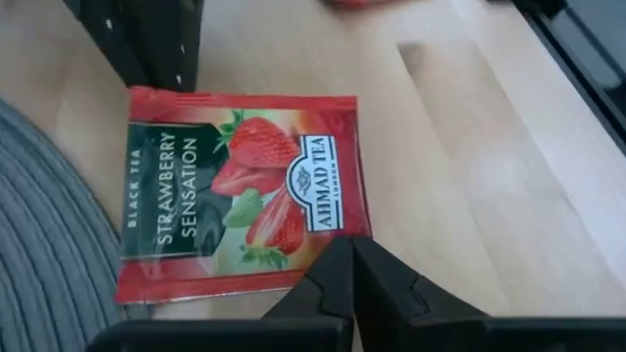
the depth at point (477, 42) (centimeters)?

15.9 cm

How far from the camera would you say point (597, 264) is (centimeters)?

11.4 cm

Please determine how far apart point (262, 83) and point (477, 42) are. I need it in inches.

4.1 in

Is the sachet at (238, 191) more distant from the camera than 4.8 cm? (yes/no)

Yes

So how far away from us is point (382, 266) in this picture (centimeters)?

8.0 cm

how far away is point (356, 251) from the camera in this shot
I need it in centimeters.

9.0 cm

